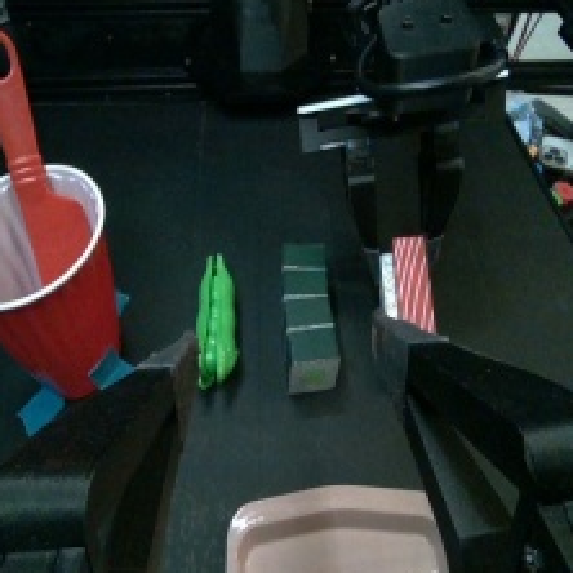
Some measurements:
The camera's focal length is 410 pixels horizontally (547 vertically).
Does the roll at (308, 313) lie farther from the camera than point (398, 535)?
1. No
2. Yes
2.
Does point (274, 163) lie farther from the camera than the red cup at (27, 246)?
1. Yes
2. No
1.
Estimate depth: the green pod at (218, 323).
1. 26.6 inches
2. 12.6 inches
2.
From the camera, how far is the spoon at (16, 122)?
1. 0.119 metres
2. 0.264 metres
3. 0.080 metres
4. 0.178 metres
2.
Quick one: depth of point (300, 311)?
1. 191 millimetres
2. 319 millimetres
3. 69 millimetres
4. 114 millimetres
2.
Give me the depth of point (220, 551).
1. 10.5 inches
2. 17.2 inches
1.
